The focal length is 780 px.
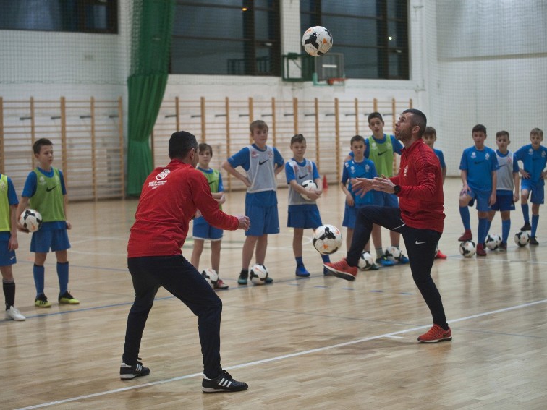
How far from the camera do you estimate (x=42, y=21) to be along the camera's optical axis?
67.4 ft

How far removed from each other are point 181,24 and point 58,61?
3971 millimetres

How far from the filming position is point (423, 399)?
4245mm

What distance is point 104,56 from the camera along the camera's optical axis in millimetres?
21639

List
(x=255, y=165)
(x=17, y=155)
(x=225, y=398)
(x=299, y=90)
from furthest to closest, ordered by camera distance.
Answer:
1. (x=299, y=90)
2. (x=17, y=155)
3. (x=255, y=165)
4. (x=225, y=398)

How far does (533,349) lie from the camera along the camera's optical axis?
5.32 meters

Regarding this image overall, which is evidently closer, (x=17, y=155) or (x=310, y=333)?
(x=310, y=333)

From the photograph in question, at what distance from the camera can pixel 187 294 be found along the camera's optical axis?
4.58m

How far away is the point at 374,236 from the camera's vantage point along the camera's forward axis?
9.72 m

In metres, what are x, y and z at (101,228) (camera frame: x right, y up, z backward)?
(-3.28, -0.44, -14.85)

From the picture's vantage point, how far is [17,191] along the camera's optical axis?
790 inches

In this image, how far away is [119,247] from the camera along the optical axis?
476 inches

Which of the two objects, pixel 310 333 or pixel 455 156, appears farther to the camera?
pixel 455 156

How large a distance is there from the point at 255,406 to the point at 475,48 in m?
24.6

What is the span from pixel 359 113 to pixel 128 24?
870 centimetres

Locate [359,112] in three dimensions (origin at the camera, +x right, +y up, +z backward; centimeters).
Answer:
(292, 316, -2656)

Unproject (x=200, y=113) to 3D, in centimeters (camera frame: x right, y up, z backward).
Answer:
(-220, 273, -2326)

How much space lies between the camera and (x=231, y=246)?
39.4 feet

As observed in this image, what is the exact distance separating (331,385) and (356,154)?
16.6 feet

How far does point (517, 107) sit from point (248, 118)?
937 centimetres

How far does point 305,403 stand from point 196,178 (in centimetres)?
146

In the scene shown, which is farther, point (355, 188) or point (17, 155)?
point (17, 155)

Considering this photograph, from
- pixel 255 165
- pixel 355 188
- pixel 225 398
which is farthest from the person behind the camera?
pixel 255 165
